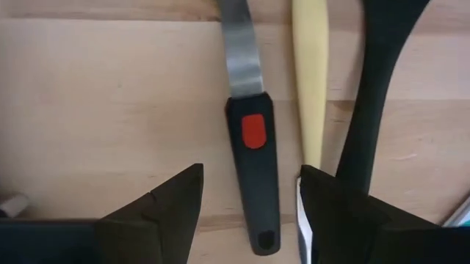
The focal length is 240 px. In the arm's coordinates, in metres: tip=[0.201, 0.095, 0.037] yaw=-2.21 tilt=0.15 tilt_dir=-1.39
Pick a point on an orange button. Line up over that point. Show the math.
Orange button: pixel (253, 129)
Spot straight below the gripper: (246, 153)
Offset right in the image ≈ 0.003 m
Offset up in the image ≈ 0.015 m
Image right, in the arm's axes = (cos(yaw), sin(yaw)) = (cos(-2.21), sin(-2.21)) = (-0.597, -0.803)
Image up, in the arm's axes = (-sin(yaw), cos(yaw)) = (0.803, -0.597)
Move = offset right × image right + offset up × image up = 0.003 × (-0.597, -0.803) + 0.015 × (0.803, -0.597) = (0.010, -0.011) m
New position = tip + move = (0.201, 0.095) + (0.010, -0.011) = (0.211, 0.084) m
Distance to move = √(0.010² + (-0.011)²) = 0.015 m
Already lined up (within 0.02 m)? 0.015 < 0.02, so yes
